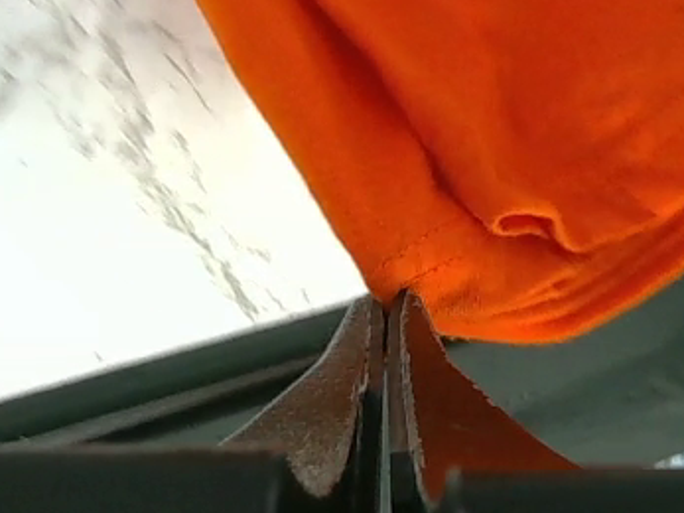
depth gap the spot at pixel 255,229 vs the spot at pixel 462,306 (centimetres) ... 11.8
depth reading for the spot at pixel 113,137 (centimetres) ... 24.1
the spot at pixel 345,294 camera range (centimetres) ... 29.4
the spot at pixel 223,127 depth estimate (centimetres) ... 25.1
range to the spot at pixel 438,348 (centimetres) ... 11.4
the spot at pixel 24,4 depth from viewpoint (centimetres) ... 21.7
